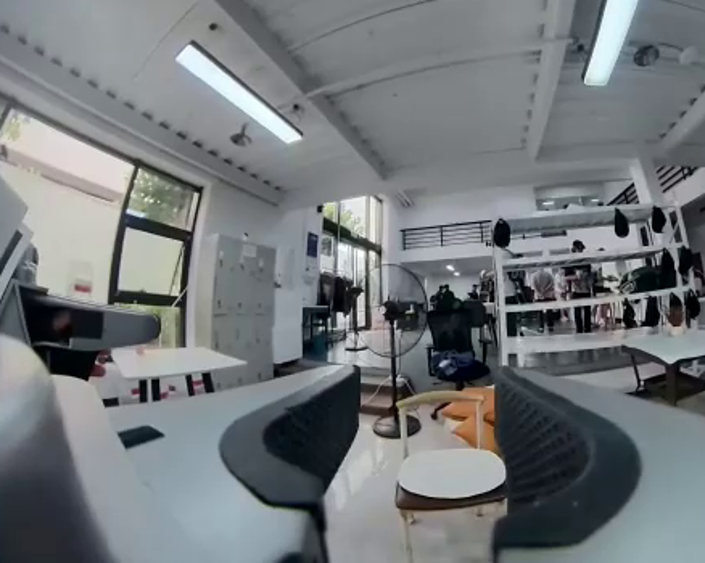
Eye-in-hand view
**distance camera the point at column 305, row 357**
~410.0cm

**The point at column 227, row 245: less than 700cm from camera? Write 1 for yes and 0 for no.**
1

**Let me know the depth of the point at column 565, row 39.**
~69.9cm

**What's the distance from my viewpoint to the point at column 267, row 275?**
~361.2cm

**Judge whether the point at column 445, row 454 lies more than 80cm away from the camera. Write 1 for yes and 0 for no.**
1

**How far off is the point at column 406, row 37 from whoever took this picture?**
~126.1cm

